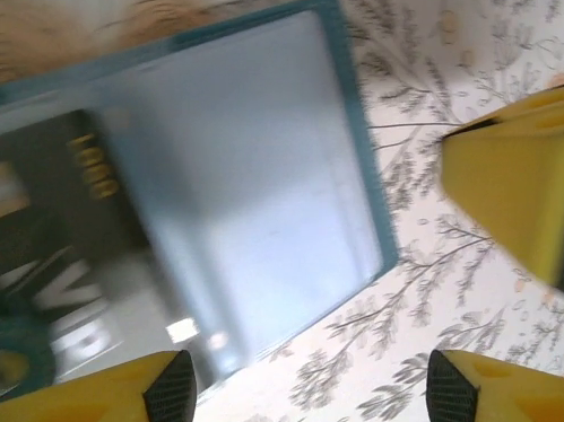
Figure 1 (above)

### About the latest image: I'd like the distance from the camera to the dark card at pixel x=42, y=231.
10.3 cm

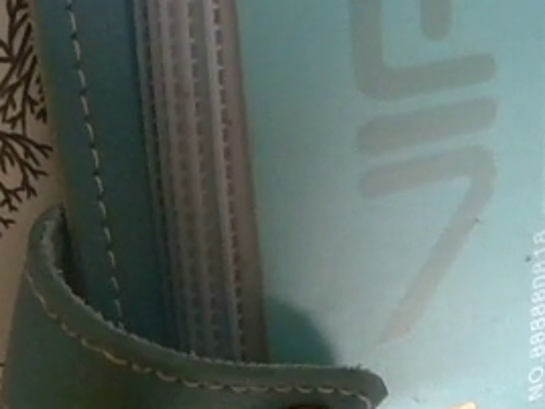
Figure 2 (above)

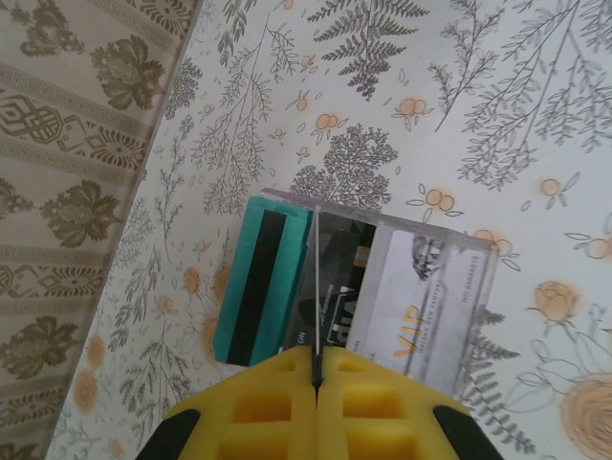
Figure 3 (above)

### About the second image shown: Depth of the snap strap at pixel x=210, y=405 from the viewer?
8.5 cm

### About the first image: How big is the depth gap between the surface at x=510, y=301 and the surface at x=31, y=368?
14.3 cm

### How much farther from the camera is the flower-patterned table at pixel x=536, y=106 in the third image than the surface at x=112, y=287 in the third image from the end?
8.5 cm

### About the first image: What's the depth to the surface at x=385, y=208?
16.7 cm

